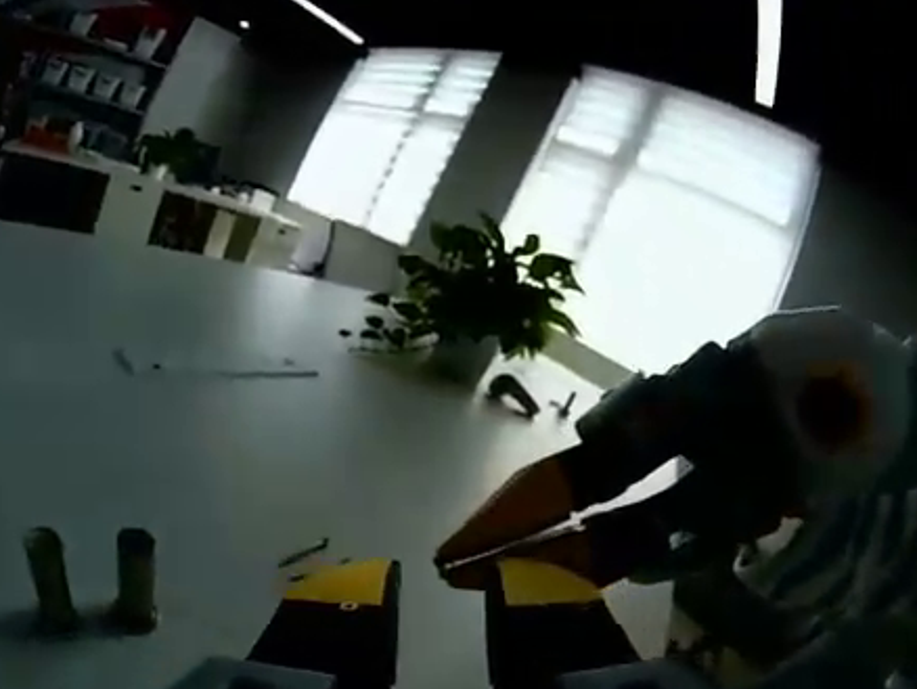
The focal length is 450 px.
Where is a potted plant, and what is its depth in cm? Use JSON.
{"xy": [490, 298], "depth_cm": 92.6}
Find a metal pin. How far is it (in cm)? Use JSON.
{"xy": [137, 549], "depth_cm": 15.6}
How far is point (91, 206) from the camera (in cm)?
207.3
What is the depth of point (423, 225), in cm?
313.3
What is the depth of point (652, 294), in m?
2.299
